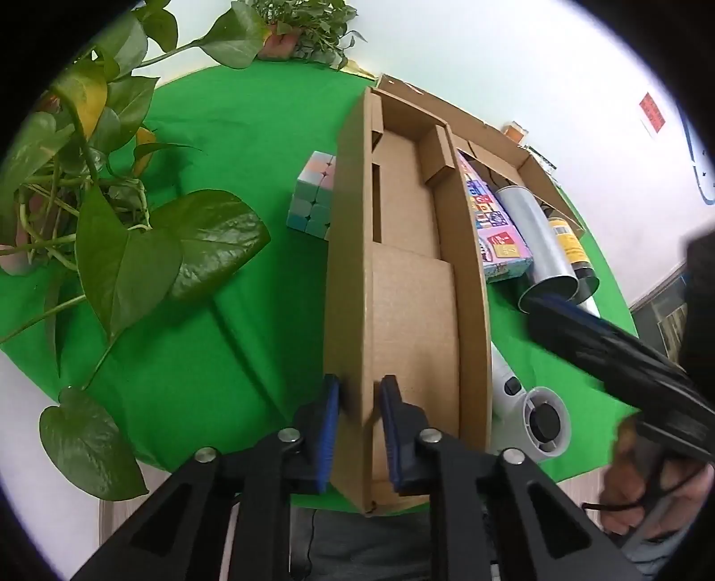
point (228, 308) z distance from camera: 20 centimeters
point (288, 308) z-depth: 21 centimeters
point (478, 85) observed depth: 69 centimeters
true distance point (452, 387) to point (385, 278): 8 centimeters
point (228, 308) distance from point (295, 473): 16 centimeters
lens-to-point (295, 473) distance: 6 centimeters
